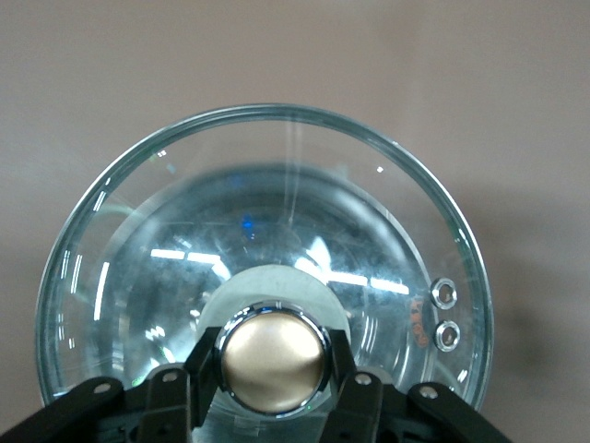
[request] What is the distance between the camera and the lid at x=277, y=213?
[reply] That's 0.19 metres.
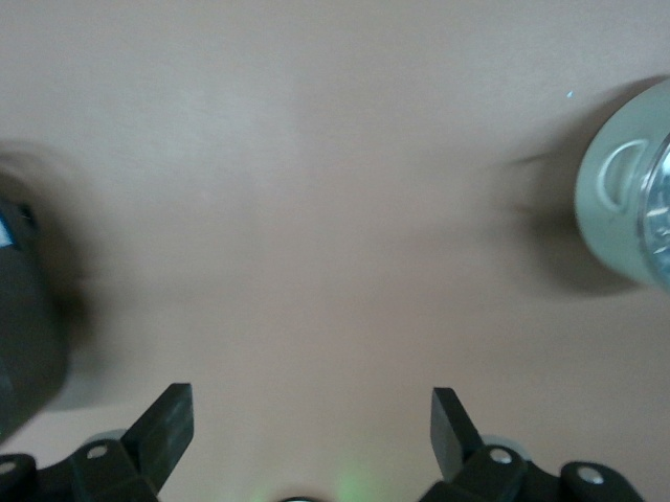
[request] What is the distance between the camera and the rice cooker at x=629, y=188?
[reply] That's 0.40 metres.
